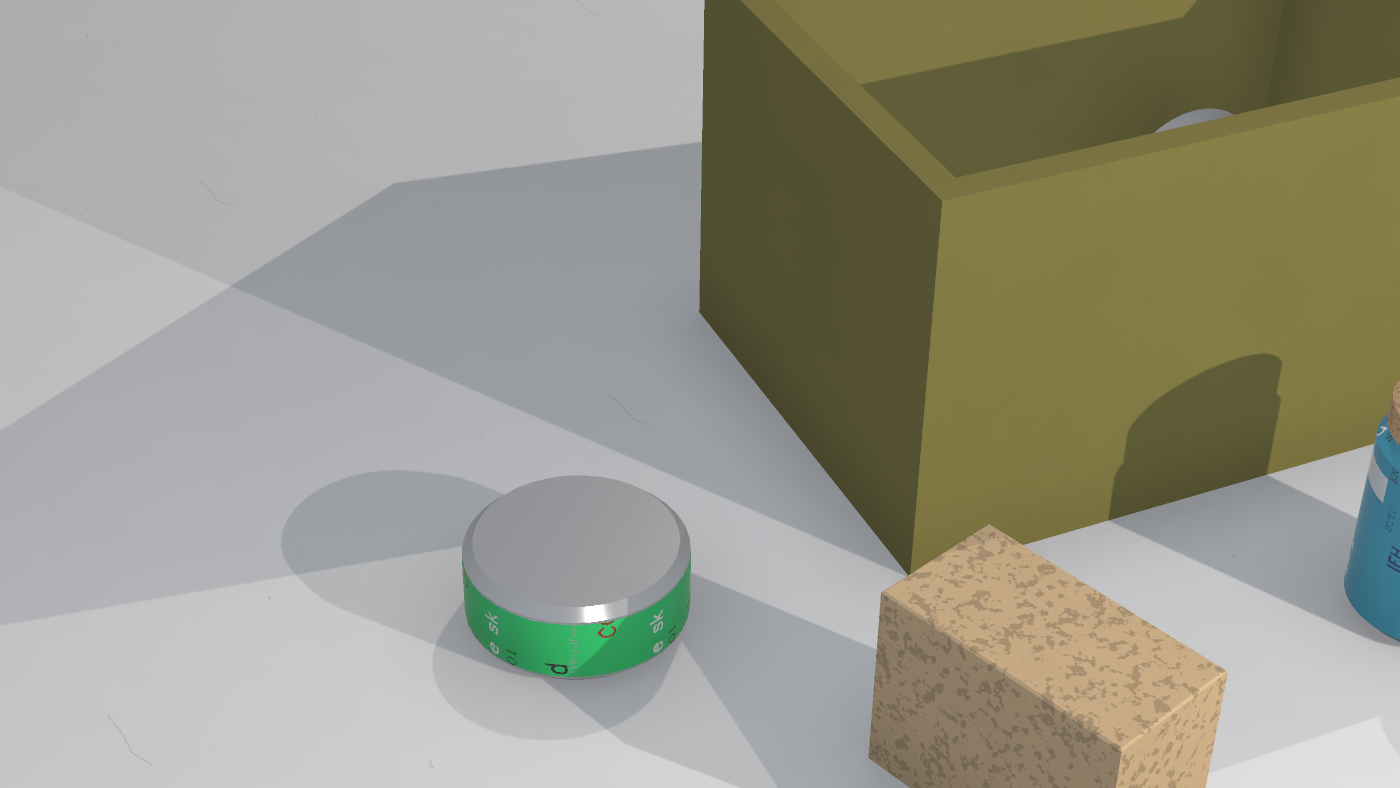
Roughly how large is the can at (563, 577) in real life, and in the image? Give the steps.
Real size ≈ 8.3 cm
Opposite edges: (463, 577), (690, 577)
Size in pixels = 690 - 463 = 227 px
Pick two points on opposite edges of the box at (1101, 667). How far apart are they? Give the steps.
Real size ≈ 11.7 cm
Opposite edges: (877, 650), (1226, 677)
Size in pixels = √((1226 - 877)² + (677 - 650)²) = 350 px
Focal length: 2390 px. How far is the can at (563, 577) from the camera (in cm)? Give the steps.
Distance from the camera = focal length · real size / size in pixels = 2390 · 8.3 / 227 = 87.4 cm
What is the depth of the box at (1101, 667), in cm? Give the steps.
Distance from the camera = focal length · real size / size in pixels = 2390 · 11.7 / 350 = 79.9 cm
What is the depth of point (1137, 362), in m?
0.910
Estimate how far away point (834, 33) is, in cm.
100.3
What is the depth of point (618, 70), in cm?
125.5
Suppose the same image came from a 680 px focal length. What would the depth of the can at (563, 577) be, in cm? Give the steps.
Distance from the camera = focal length · real size / size in pixels = 680 · 8.3 / 227 = 24.9 cm
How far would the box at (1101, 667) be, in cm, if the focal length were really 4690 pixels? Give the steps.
Distance from the camera = focal length · real size / size in pixels = 4690 · 11.7 / 350 = 156.8 cm
